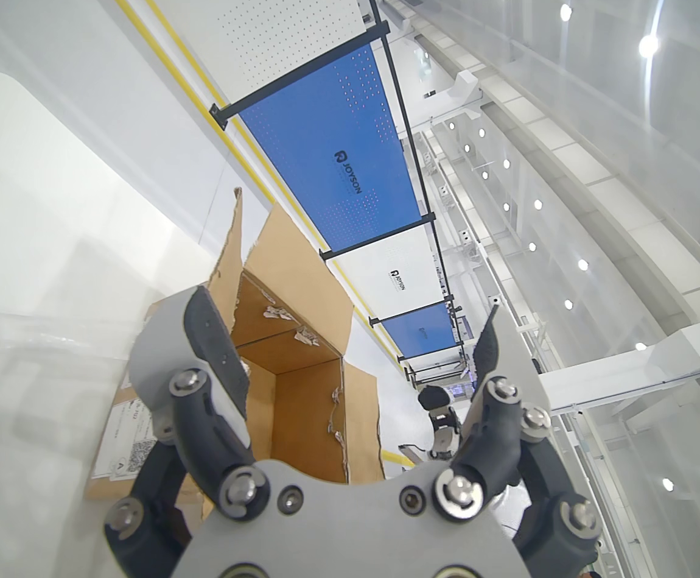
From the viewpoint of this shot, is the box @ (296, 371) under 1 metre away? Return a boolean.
true
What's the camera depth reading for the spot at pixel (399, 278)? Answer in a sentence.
The estimated depth of the spot at pixel (399, 278) from the camera is 3.30 metres.
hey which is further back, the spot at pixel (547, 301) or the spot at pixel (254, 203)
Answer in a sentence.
From the camera's viewpoint, the farther of the spot at pixel (547, 301) and the spot at pixel (254, 203) is the spot at pixel (547, 301).
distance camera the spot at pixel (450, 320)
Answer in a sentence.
The spot at pixel (450, 320) lies at roughly 3.93 metres from the camera.
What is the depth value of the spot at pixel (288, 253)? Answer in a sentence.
Judging by eye, the spot at pixel (288, 253) is 0.44 metres from the camera.
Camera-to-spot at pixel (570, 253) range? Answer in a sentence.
In camera coordinates, the spot at pixel (570, 253) has a depth of 5.26 metres.
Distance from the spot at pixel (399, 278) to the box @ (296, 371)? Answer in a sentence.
As the crow flies, the box @ (296, 371) to the spot at pixel (399, 278) is 2.80 metres.
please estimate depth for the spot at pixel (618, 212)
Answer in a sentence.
From the lens, the spot at pixel (618, 212) is about 4.23 metres away.
